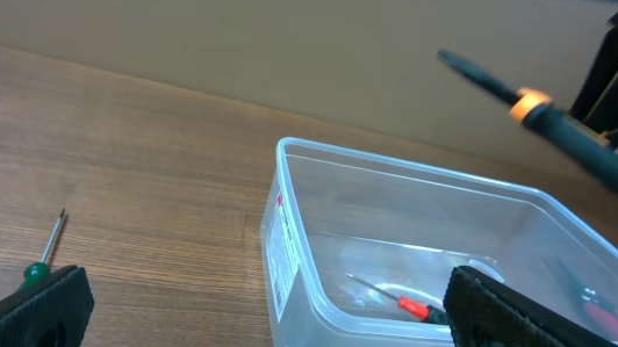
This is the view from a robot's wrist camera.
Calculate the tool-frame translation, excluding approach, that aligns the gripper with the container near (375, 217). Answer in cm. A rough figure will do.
11 cm right, 16 cm down.
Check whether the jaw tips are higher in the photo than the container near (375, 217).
No.
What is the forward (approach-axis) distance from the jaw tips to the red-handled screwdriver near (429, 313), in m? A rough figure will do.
Approx. 0.16 m.
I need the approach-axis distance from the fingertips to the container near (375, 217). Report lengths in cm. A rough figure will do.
Approx. 25 cm.
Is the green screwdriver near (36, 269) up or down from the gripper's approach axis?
Down.
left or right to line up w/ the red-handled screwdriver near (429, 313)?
Right.
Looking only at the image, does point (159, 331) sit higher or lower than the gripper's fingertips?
Lower.
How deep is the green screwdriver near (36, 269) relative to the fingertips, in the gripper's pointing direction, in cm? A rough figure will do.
Approx. 12 cm.
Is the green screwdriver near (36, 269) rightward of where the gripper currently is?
No.
